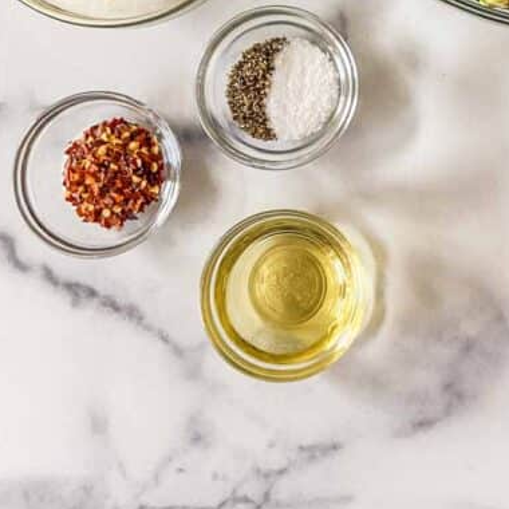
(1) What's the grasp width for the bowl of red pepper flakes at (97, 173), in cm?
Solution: ~6.3 cm.
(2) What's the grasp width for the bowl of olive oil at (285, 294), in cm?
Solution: ~6.3 cm.
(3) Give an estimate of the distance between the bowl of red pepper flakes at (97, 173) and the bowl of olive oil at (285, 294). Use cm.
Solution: ~8.4 cm.
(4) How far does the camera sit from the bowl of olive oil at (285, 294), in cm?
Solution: ~70.5 cm.
